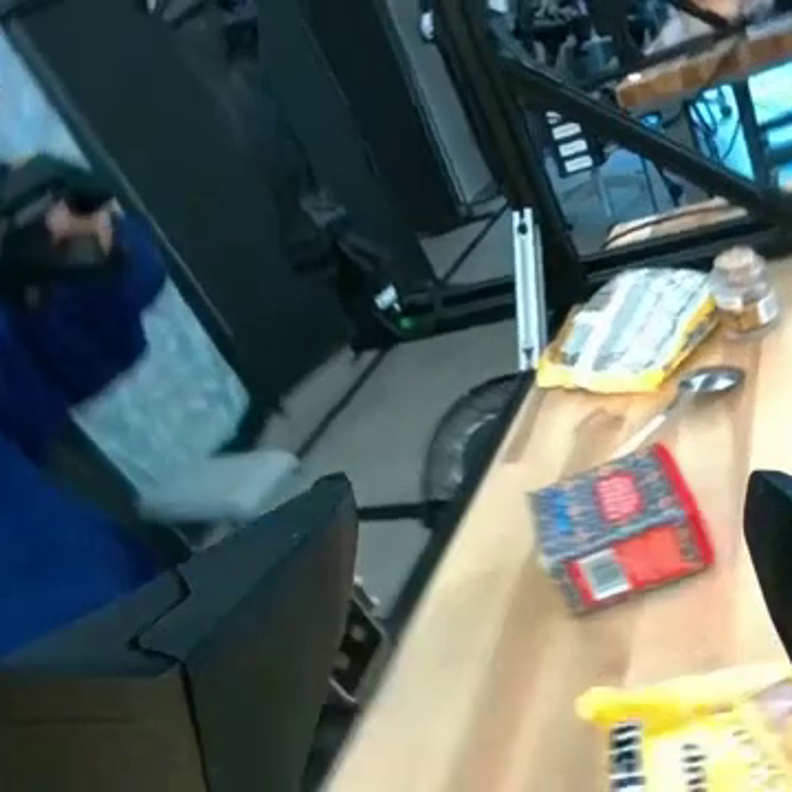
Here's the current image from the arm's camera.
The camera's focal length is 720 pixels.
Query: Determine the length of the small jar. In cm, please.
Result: 6.4 cm.
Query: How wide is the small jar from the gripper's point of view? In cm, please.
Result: 4.0 cm.
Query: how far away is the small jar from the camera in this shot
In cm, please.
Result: 51.4 cm.
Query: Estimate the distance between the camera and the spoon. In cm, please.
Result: 48.8 cm.
